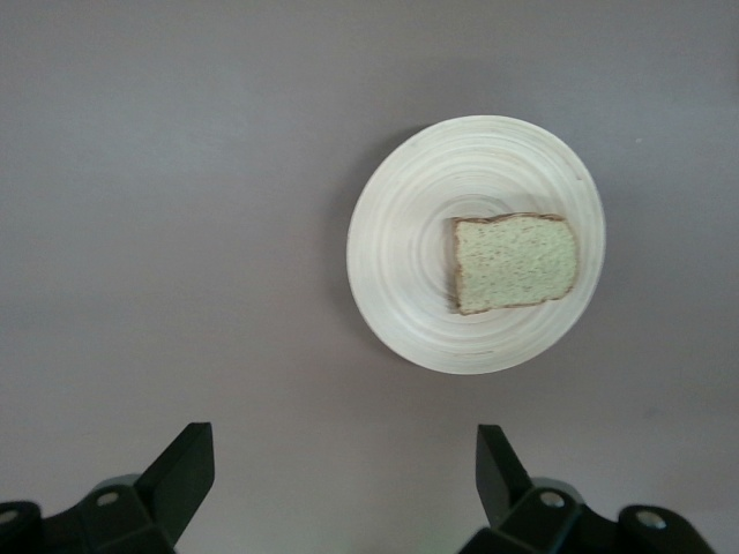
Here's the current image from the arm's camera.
what depth is the bread at 514,261 at
Answer in centimeters. Use a full sentence.

The camera sees the bread at 514,261 at a depth of 52.5 centimeters.

Depth to the plate at 398,247, please. Answer in centimeters. Use a full sentence.

From where the picture was taken, the plate at 398,247 is about 52.7 centimeters away.

I need to know which of pixel 296,346 and pixel 284,69 is farther from the camera. Use a full sentence.

Checking pixel 296,346 against pixel 284,69, the farther from the camera turns out to be pixel 296,346.

distance from camera to pixel 322,298 (centimeters)? Use a full sentence.

In this image, the depth of pixel 322,298 is roughly 55.7 centimeters.

Straight-line distance, the bread at 514,261 to the plate at 398,247 (centimeters)? Use a full sentence.

The real-world distance between the bread at 514,261 and the plate at 398,247 is approximately 13.7 centimeters.

